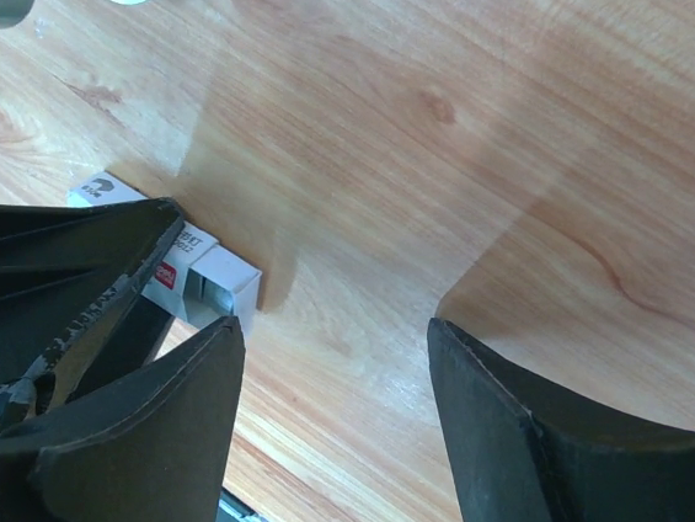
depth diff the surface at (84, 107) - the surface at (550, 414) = 9.4 centimetres.
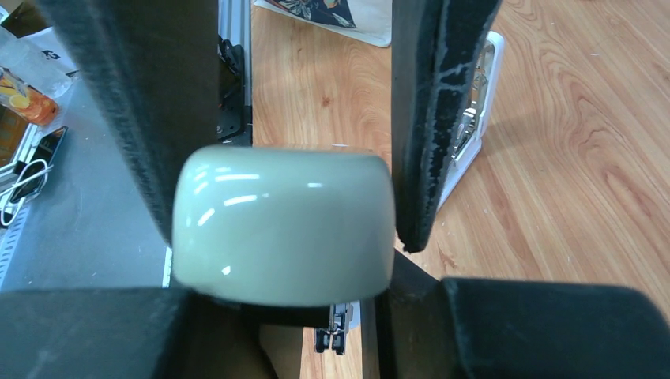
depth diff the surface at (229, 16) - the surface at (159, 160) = 60.4 centimetres.
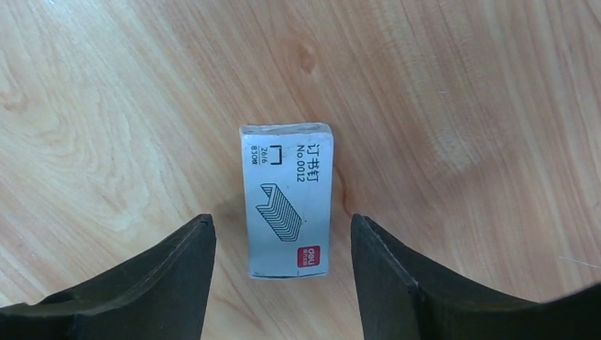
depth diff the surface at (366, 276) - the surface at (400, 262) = 2.5 centimetres.
